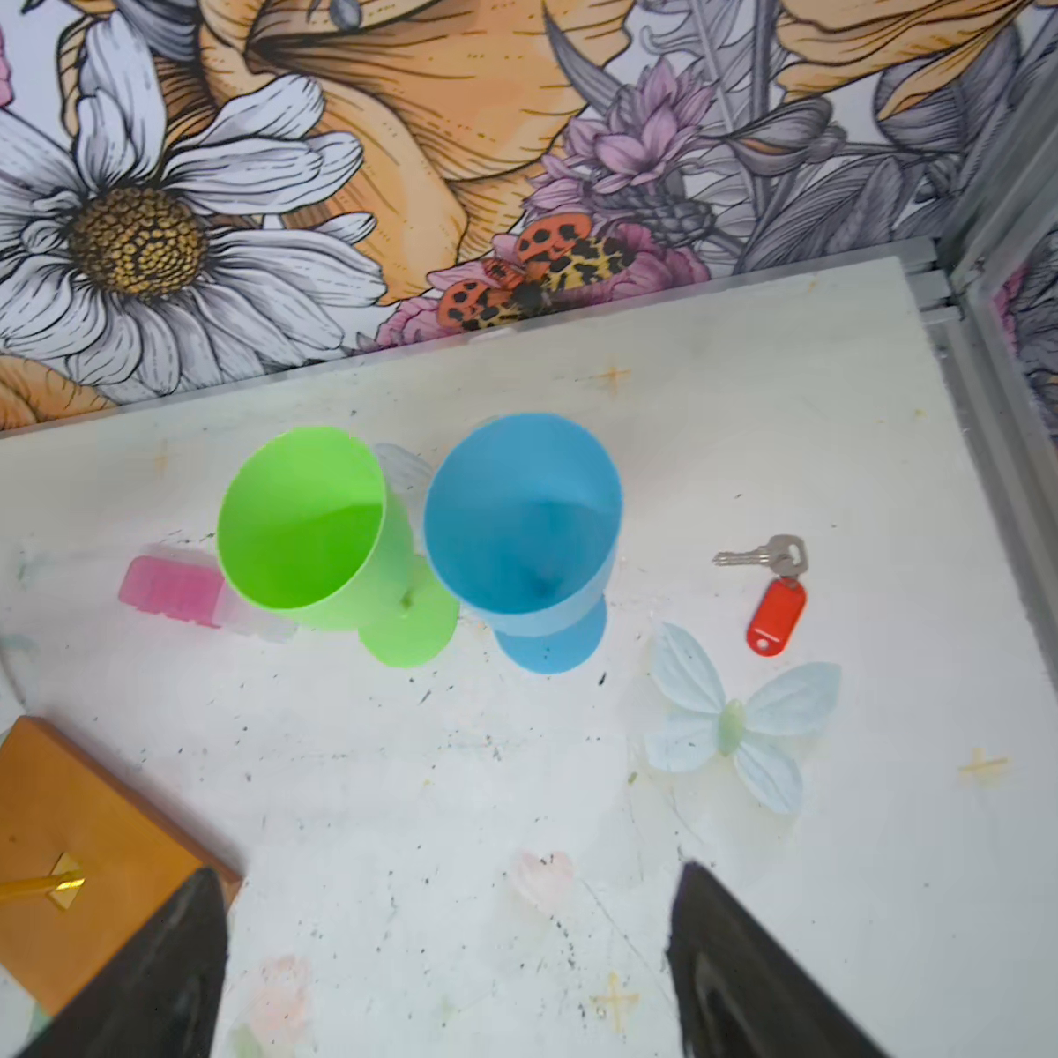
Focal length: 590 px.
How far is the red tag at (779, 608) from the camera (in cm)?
34.5
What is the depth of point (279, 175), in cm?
37.6
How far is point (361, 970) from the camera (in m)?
0.36
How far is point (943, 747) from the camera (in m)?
0.32
